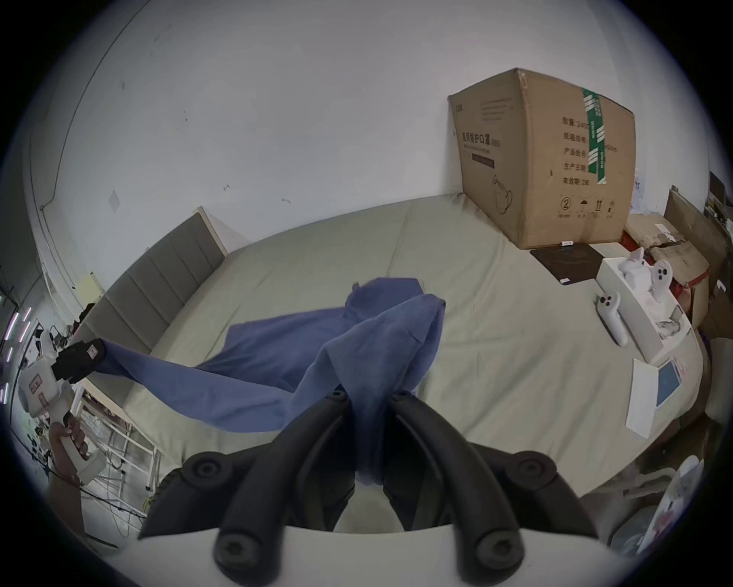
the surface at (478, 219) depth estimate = 71cm
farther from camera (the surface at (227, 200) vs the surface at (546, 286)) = the surface at (227, 200)
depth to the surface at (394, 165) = 94cm
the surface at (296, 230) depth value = 113cm
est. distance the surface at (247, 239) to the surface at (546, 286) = 150cm
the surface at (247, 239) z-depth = 124cm
